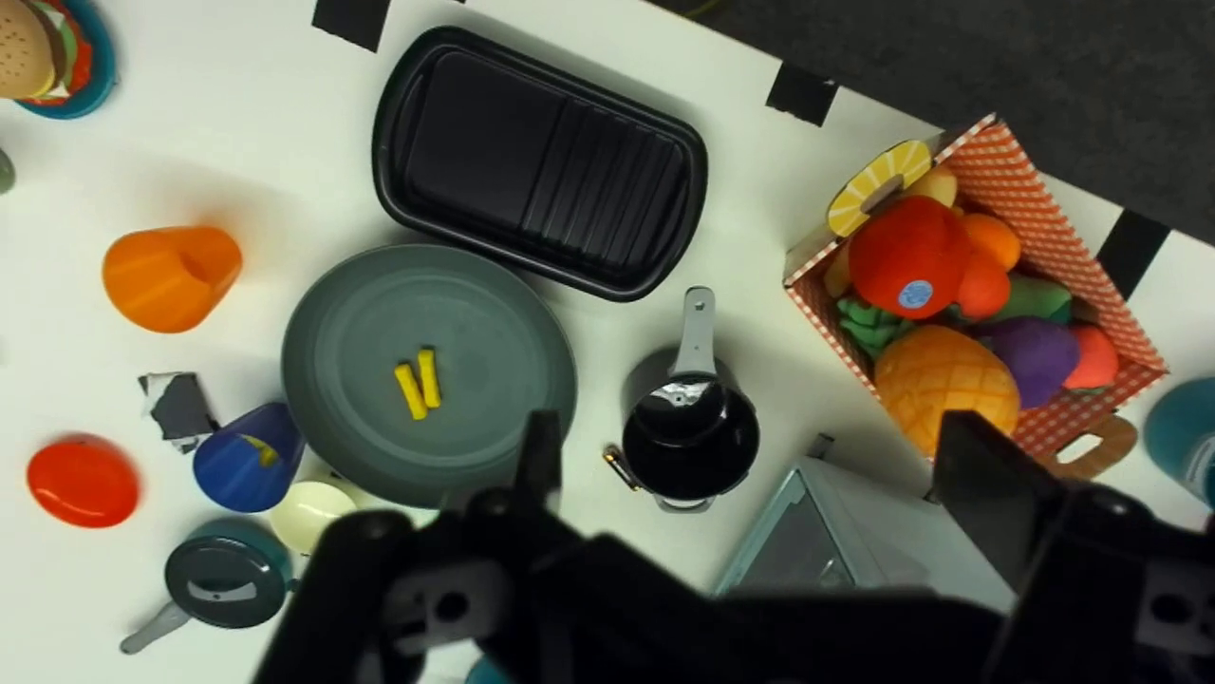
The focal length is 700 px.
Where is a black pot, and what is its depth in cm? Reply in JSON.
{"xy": [689, 443], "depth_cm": 63.9}
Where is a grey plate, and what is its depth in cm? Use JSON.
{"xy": [406, 297], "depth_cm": 58.8}
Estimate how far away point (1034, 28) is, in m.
1.263
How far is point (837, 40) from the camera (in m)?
1.264
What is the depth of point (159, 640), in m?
0.733
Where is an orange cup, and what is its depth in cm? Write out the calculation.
Location: (171, 267)
Edges: (172, 228), (172, 332)
Size in pixels = 332 - 228 = 104 px
Physical size ≈ 7.9 cm
Depth = focal length · physical size / size in pixels = 700 · 7.9 / 104 = 53.2 cm
